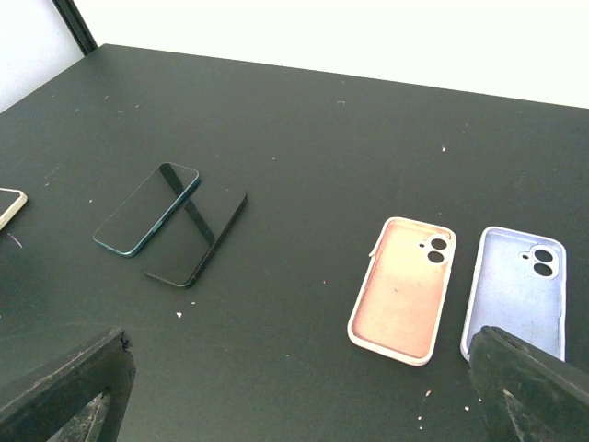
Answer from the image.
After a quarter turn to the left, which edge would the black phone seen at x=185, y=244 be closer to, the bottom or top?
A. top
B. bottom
B
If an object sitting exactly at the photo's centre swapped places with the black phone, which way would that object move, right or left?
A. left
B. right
A
